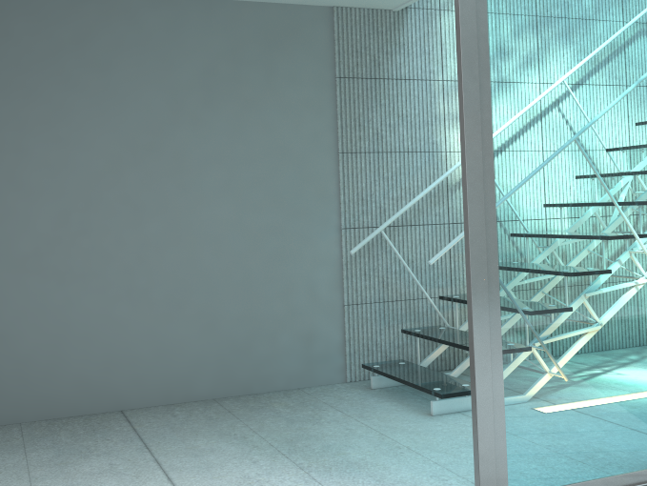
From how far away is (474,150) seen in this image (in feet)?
8.18

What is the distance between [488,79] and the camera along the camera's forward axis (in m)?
2.51

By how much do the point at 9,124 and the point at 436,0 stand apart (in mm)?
2371

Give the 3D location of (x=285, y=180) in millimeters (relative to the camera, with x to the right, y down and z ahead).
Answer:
(-197, -325, 4375)

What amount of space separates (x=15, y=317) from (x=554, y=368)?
2475 mm

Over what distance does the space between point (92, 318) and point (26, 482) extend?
109cm

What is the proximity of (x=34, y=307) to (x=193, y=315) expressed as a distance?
741 millimetres

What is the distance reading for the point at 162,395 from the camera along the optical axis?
164 inches

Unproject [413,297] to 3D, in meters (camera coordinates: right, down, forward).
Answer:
(0.49, 0.30, 4.66)

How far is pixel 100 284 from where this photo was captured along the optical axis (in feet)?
13.3

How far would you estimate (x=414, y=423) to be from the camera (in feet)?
11.9

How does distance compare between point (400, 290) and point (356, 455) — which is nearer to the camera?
point (356, 455)

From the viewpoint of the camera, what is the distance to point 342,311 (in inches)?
178

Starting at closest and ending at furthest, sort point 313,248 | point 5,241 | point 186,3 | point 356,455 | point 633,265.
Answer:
1. point 633,265
2. point 356,455
3. point 5,241
4. point 186,3
5. point 313,248

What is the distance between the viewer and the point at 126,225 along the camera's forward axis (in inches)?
161

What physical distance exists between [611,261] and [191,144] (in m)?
2.24

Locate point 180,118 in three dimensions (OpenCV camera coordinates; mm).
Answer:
(-708, -616, 4166)

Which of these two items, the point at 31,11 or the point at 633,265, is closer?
the point at 633,265

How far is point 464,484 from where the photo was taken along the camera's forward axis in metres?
2.84

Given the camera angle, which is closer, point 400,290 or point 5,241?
point 5,241

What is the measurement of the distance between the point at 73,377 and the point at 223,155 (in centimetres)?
127

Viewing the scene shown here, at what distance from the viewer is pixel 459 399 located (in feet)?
12.5

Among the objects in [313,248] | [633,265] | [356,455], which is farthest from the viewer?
[313,248]
